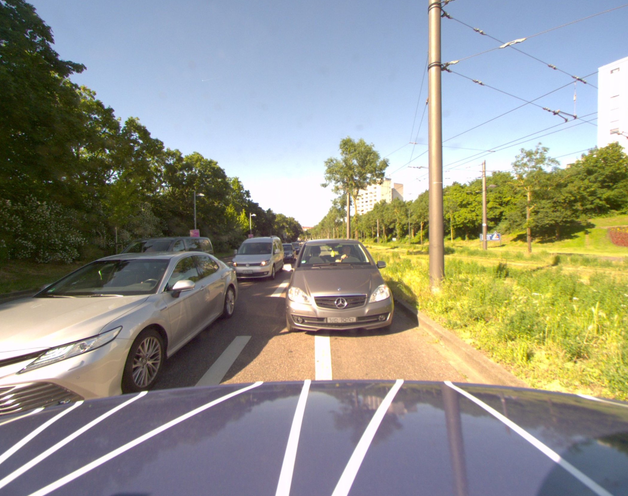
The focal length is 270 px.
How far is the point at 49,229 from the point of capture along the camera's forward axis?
14567mm

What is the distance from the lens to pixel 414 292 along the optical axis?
6.35 meters

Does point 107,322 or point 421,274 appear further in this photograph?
point 421,274

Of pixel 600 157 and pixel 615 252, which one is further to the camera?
pixel 600 157

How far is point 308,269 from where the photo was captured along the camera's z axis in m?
6.06

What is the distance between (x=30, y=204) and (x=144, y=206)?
1067 centimetres

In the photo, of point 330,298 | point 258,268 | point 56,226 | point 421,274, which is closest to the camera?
point 330,298

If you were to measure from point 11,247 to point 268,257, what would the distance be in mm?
13025

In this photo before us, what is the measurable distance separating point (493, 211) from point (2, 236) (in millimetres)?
56498

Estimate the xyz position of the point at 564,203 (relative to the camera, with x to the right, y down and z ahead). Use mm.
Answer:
(30758, -5478, 34164)

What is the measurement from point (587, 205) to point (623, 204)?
24.8 ft

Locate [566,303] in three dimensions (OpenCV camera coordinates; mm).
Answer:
(4931, 1075, 5481)

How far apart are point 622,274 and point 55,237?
26377mm

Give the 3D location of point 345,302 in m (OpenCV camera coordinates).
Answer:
(0.46, 0.83, 4.15)

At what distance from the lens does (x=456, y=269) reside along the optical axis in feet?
34.2

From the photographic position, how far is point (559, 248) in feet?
107

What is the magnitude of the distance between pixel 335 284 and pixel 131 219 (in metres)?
19.3

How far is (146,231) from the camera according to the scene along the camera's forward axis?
75.3 ft

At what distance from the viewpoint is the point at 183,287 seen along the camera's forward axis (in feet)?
13.9

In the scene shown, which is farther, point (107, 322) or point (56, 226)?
point (56, 226)

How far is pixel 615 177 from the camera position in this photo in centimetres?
3561

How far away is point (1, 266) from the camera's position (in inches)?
456

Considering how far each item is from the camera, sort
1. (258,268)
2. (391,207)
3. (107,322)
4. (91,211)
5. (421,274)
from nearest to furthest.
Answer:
(107,322) < (421,274) < (258,268) < (91,211) < (391,207)
